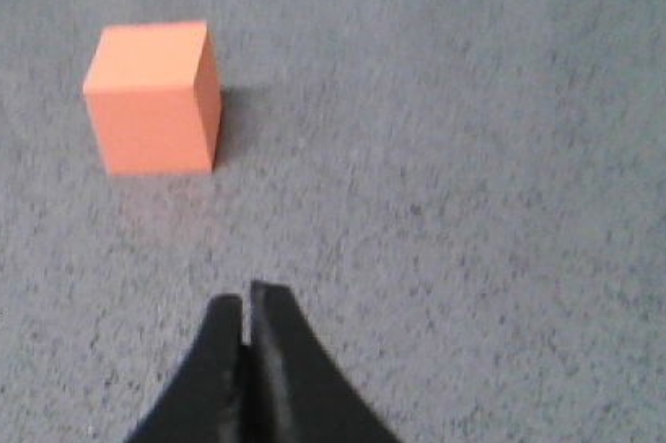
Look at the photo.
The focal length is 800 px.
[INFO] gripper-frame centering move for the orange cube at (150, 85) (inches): 2.0 left, 2.0 down
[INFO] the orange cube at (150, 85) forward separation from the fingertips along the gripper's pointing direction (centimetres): 29.6
